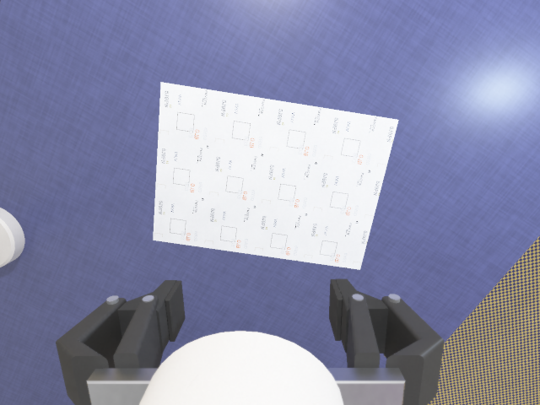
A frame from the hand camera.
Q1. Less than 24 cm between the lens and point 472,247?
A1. no

